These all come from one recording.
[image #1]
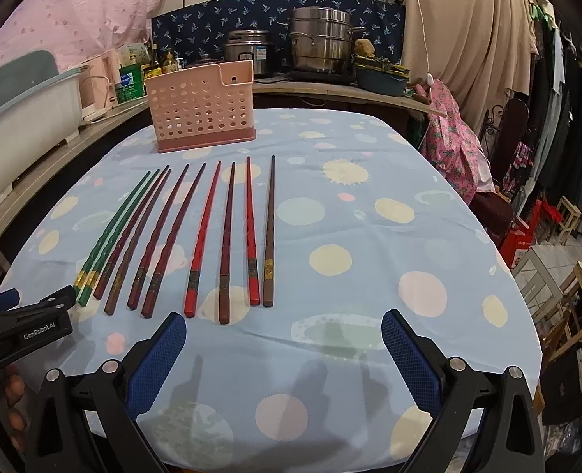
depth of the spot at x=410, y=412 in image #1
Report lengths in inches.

4.2 inches

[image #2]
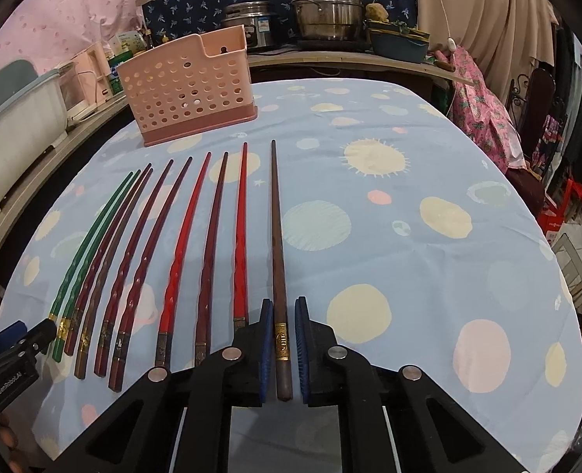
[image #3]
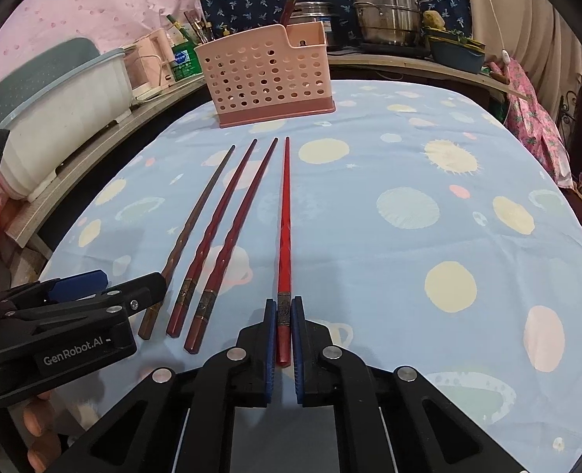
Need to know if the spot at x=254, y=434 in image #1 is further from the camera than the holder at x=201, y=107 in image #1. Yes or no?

No

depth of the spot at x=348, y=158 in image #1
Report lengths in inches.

13.5 inches

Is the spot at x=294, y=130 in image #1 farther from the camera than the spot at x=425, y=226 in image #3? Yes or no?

Yes

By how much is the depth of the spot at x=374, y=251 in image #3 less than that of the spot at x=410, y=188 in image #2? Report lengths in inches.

1.6 inches

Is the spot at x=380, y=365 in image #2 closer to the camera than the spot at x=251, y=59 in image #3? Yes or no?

Yes

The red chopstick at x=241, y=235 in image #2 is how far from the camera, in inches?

6.4 inches

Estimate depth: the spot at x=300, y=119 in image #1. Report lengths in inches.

19.6 inches

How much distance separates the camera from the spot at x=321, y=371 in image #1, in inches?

5.1 inches

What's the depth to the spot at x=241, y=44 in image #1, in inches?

31.8 inches

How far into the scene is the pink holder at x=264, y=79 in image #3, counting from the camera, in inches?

11.3 inches

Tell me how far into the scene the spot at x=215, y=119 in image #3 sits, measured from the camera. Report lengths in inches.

15.5 inches

